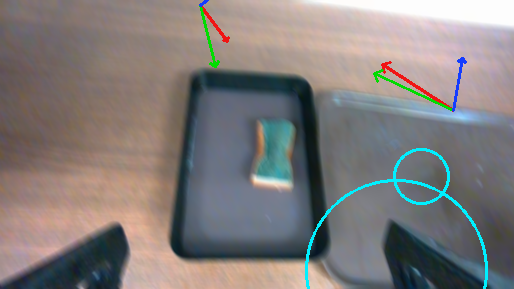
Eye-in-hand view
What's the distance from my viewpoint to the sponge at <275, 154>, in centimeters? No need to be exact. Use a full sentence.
The camera is separated from the sponge at <275, 154> by 36 cm.
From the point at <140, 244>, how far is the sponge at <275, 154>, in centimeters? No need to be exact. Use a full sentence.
The point at <140, 244> and the sponge at <275, 154> sit about 21 cm from each other.
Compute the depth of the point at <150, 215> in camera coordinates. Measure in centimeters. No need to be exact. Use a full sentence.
In camera coordinates, the point at <150, 215> has a depth of 34 cm.
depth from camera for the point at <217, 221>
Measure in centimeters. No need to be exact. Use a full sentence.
Looking through the camera, the point at <217, 221> is about 34 cm away.
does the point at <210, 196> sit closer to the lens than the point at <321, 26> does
yes
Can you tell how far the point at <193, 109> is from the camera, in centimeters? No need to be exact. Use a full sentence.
In camera coordinates, the point at <193, 109> has a depth of 41 cm.
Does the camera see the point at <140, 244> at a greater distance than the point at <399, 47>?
no
